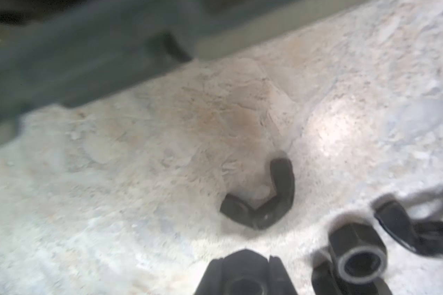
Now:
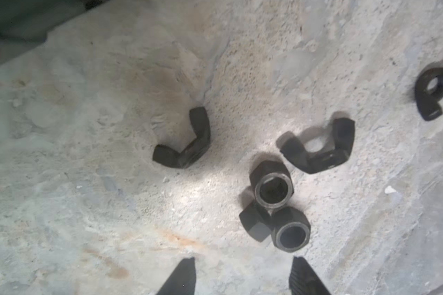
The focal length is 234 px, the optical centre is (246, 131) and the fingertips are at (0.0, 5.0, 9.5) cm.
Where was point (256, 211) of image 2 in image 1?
[335, 282]
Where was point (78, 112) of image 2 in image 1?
[140, 150]
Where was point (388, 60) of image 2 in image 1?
out of view
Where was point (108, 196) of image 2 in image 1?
[164, 238]
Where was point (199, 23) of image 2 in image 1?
[301, 57]
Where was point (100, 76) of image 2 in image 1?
[170, 113]
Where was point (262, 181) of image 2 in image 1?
[350, 253]
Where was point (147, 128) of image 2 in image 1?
[216, 174]
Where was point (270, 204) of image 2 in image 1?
[354, 277]
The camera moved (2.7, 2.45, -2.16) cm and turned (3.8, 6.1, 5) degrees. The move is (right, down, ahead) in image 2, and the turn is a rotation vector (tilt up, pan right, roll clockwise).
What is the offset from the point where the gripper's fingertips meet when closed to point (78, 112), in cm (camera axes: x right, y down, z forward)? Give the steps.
Match in image 1: (140, 150)
Lens distortion: small
Corrected for the turn = (140, 150) rotated by (-3.8, -6.1, -5) degrees = (110, 178)
Parallax in y = 178 - 112 = 66 px
Pixels from centre = 178 - 131 = 47 px
Depth = (focal length * move down - pixels from centre * move ahead) / parallax = (234 * 2.45 - 47 * (-2.16)) / 66 = (573.3 - (-101.52)) / 66 = 674.82 / 66 = 10.2 cm
Right of the camera = (x - centre x) * depth / focal length = (78 - 246) * 10.2 / 234 = -7.3 cm
Down from the camera = (y - centre y) * depth / focal length = (112 - 131) * 10.2 / 234 = -0.8 cm
Offset = (right, down, depth) - fingertips = (-7.3, -0.8, 10.2) - (0.0, 5.0, 9.5) = (-7.3, -5.8, 0.7) cm
Would the fingertips close on that exact spot? no
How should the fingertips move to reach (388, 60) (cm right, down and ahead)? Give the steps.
Match in image 1: out of view, so can't triangulate
Estimated depth: about 11.2 cm
Right of the camera: about 6.8 cm
Down from the camera: about -3.2 cm
Offset = (right, down, depth) - fingertips = (6.8, -3.2, 11.2) - (0.0, 5.0, 9.5) = (6.8, -8.2, 1.7) cm
Would the fingertips close on that exact spot? no
